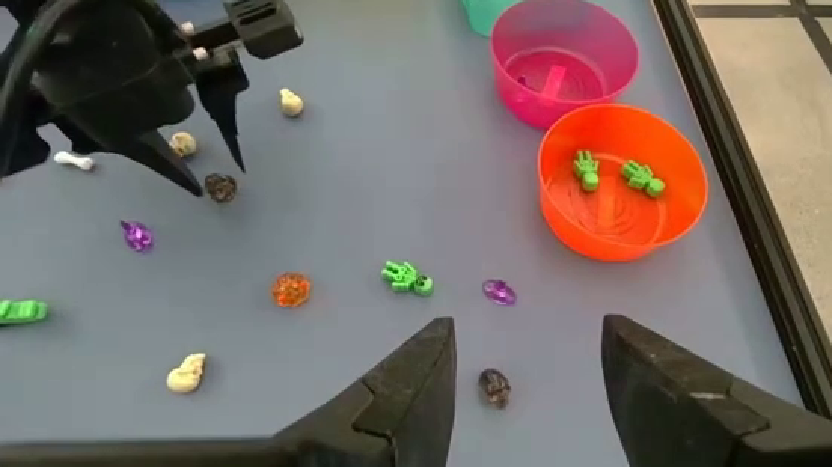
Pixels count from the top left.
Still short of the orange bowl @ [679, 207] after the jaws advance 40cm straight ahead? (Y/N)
N
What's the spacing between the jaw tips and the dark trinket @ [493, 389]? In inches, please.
Distance is 7.7in.
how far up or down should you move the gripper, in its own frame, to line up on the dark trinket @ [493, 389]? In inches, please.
Move the gripper 4.7in down.
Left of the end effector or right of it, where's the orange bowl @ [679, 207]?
I'm going with right.
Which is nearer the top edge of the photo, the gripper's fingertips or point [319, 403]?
The gripper's fingertips are closer to the top edge than point [319, 403].
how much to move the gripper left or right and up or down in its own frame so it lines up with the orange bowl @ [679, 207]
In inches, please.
It's 5.2in right and 1.3in down.
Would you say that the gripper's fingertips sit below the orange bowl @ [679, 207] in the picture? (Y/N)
Y.
